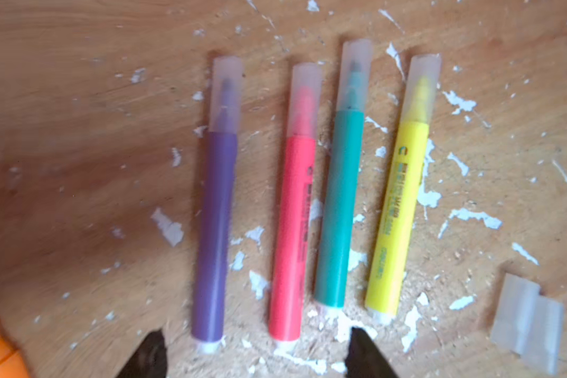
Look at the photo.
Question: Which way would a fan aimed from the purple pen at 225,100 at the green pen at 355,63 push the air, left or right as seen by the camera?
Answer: right

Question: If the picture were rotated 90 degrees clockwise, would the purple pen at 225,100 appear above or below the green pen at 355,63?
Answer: above

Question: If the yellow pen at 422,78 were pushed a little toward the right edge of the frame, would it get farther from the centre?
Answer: yes

